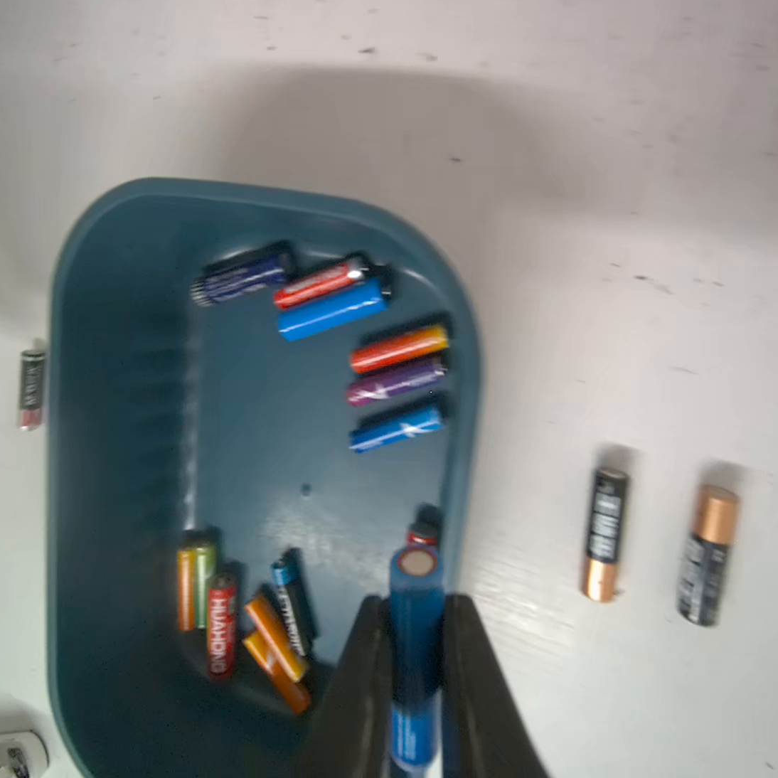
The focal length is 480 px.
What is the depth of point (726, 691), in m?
0.19
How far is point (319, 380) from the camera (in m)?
0.22
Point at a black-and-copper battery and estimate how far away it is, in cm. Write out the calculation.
Pixel: (718, 503)
Edge pixels: (693, 622), (721, 488)
Span in pixels = sqrt((721 - 693)^2 + (622 - 488)^2) = 137 px
Actual span ≈ 5.1 cm
Distance from the camera = focal length * actual span / span in pixels = 480 * 5.1 / 137 = 17.9 cm
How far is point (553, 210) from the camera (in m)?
0.19
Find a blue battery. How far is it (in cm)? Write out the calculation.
Pixel: (363, 299)
Edge pixels: (279, 331), (389, 290)
Span in pixels = sqrt((389 - 279)^2 + (331 - 290)^2) = 117 px
Actual span ≈ 5.2 cm
Distance from the camera = focal length * actual span / span in pixels = 480 * 5.2 / 117 = 21.3 cm
